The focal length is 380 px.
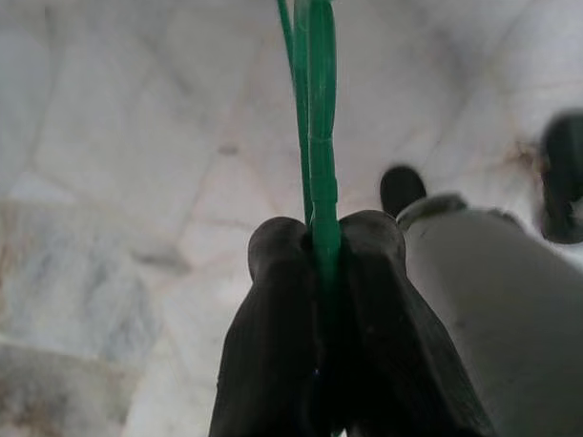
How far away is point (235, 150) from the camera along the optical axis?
23.85 inches

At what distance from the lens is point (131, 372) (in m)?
0.726

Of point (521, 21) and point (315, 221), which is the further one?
point (521, 21)

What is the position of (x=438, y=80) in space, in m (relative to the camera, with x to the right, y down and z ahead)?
(0.213, -0.200, 0.552)

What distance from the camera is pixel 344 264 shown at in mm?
71

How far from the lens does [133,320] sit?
2.286 ft

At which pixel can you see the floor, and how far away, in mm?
[128,132], 626 mm

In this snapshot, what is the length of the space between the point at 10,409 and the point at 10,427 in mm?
55

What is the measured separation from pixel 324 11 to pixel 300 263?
48 millimetres

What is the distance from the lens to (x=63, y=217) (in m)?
0.678

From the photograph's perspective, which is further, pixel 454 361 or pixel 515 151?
pixel 515 151

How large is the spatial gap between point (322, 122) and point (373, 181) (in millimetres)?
534

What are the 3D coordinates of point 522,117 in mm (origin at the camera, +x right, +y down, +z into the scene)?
(330, -144, 544)

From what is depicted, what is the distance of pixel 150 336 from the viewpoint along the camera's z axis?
0.699 meters

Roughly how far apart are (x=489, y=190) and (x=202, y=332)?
0.527m

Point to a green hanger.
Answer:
[313,114]

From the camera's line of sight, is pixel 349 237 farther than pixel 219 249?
No

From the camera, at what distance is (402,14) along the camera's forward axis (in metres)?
0.541

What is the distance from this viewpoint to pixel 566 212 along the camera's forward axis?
0.541m
